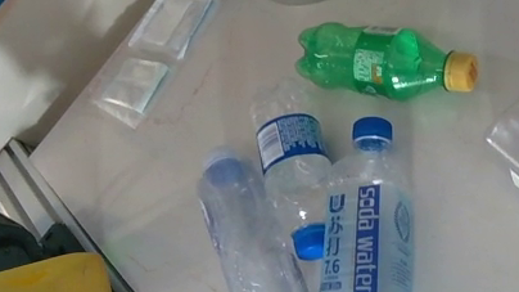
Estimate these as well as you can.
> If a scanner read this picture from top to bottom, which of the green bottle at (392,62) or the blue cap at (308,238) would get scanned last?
the blue cap
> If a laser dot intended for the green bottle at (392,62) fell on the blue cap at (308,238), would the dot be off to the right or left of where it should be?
left
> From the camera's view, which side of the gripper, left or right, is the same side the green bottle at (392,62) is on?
right
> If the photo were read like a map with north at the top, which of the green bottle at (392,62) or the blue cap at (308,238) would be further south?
the blue cap
